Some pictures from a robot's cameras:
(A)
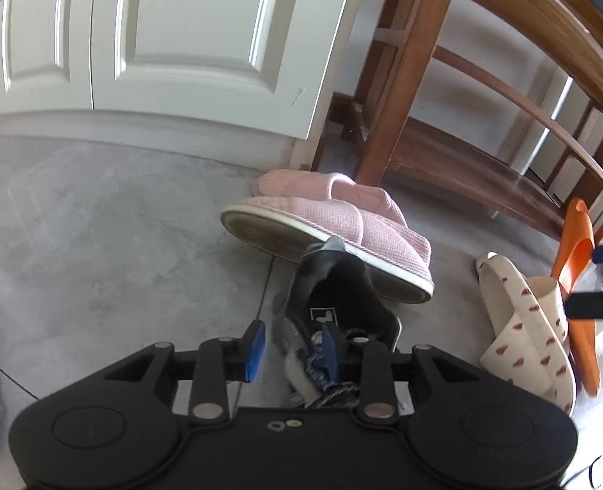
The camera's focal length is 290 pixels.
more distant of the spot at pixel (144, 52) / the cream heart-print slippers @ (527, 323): The spot at pixel (144, 52).
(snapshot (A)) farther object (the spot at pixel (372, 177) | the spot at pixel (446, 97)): The spot at pixel (446, 97).
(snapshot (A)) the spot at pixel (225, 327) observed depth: 9.5 in.
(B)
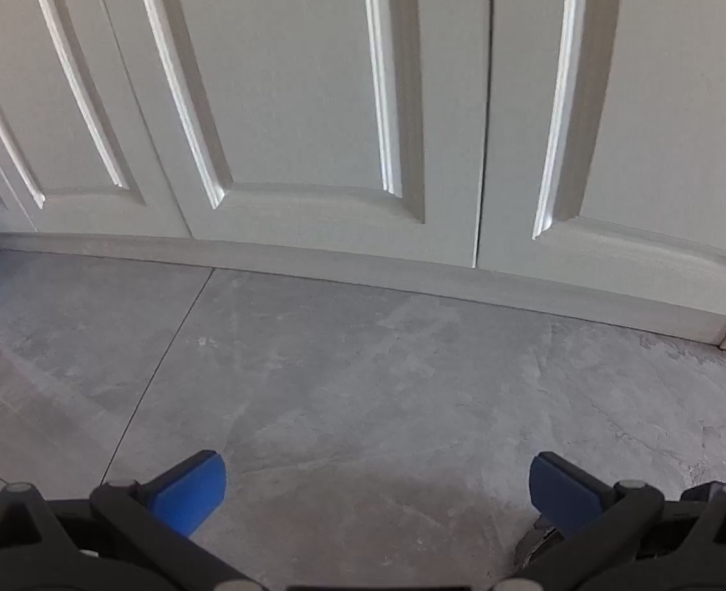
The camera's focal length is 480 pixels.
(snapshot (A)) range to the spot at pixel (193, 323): 9.3 in.
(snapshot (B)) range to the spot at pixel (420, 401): 21.8 in.
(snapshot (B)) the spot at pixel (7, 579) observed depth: 1.9 in.
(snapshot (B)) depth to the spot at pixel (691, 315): 20.0 in.
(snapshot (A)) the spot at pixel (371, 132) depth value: 12.8 in.
